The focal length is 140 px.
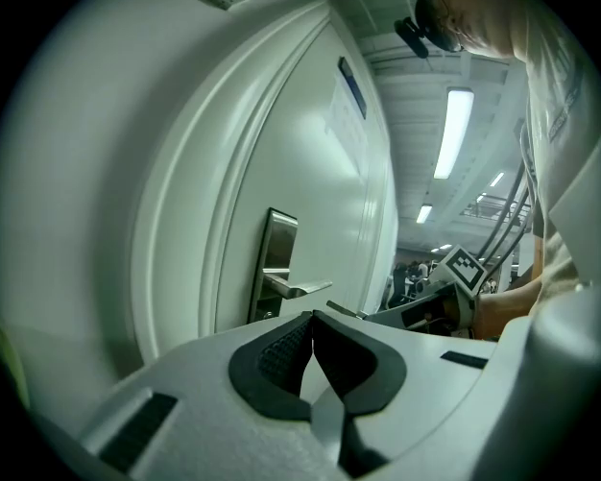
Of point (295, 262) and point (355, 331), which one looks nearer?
point (355, 331)

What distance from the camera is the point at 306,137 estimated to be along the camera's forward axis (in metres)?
0.27

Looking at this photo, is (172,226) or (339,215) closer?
(172,226)

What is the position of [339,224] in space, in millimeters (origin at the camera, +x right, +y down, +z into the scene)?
(125, -53, 455)

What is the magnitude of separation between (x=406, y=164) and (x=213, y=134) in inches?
97.50

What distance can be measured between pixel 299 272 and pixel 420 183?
2.83 metres

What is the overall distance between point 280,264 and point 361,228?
50.9 cm

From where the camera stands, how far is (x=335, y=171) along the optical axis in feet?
1.26

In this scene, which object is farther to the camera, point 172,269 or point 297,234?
point 297,234

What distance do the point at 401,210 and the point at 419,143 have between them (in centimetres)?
225.4

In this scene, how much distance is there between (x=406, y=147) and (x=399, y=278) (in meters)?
2.00

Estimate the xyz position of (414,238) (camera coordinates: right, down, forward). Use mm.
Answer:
(3359, -56, 3612)

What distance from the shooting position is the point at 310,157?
0.29m

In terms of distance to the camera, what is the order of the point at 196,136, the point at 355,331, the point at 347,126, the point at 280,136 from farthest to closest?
the point at 347,126
the point at 280,136
the point at 196,136
the point at 355,331

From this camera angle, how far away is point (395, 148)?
1473 millimetres

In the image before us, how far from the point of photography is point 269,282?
24.2 cm

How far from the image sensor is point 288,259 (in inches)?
10.84

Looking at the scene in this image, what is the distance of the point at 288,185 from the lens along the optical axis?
0.855 ft

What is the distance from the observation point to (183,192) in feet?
0.39

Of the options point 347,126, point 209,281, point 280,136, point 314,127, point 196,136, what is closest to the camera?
point 196,136

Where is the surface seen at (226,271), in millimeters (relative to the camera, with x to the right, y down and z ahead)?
(-107, 44, 195)

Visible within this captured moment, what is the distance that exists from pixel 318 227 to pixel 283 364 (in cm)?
31.8

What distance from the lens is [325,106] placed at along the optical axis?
0.30 metres
